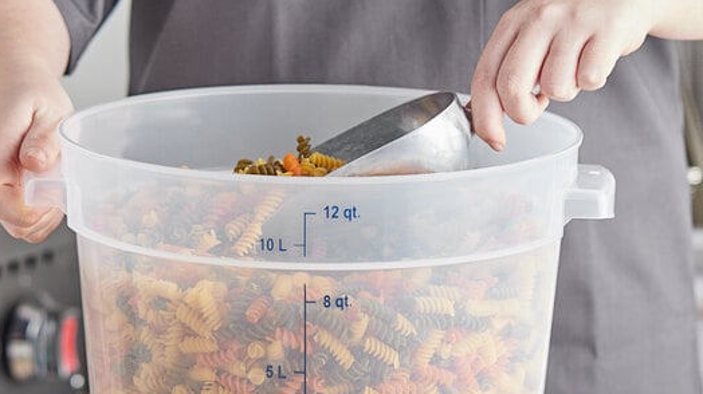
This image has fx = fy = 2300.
Quick check: how far is the plastic food storage container at (x=313, y=302) from the metal scoop at (x=405, y=140) in m? 0.13 m
